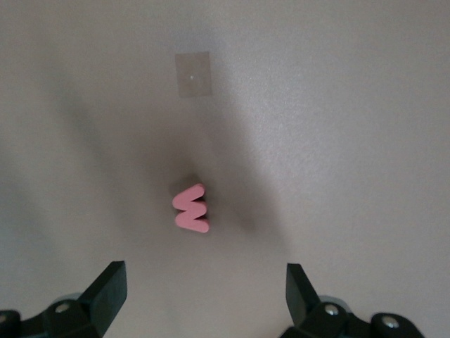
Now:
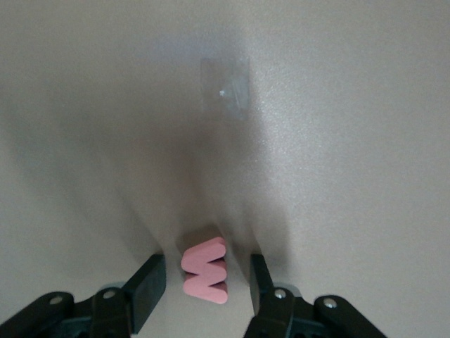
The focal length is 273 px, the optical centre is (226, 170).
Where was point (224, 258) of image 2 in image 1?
[204, 198]
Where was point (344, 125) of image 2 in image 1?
[283, 94]
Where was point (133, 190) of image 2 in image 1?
[136, 152]
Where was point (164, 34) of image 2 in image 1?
[148, 39]
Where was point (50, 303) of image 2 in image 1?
on the gripper
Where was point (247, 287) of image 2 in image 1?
[226, 219]
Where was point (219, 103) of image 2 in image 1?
[191, 84]
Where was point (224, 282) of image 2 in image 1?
[205, 216]
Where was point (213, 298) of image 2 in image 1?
[198, 229]
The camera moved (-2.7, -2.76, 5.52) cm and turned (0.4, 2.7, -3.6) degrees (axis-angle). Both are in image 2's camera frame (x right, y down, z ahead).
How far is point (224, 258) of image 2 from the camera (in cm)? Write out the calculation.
Match in image 1: (204, 198)
Lens distortion: small
Corrected for the turn = (204, 198) rotated by (-0.4, -2.7, 3.6) degrees = (189, 198)
Parallax in y = 198 - 258 = -60 px
Pixels from centre = 198 - 170 = 28 px
Depth = (focal length * move down - pixels from centre * move ahead) / parallax = (273 * (-2.76) - 28 * 5.52) / (-60) = (-753.48 - 154.56) / (-60) = -908.04 / (-60) = 15.1 cm
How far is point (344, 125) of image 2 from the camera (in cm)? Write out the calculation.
Match in image 1: (283, 94)
Lens distortion: small
Corrected for the turn = (283, 94) rotated by (-0.4, -2.7, 3.6) degrees = (274, 100)
Parallax in x = 274 - 344 = -70 px
Pixels from centre = 274 - 226 = 48 px
Depth = (focal length * move right - pixels from centre * move ahead) / parallax = (273 * (-2.7) - 48 * 5.52) / (-70) = (-737.1 - 264.96) / (-70) = -1002.06 / (-70) = 14.3 cm
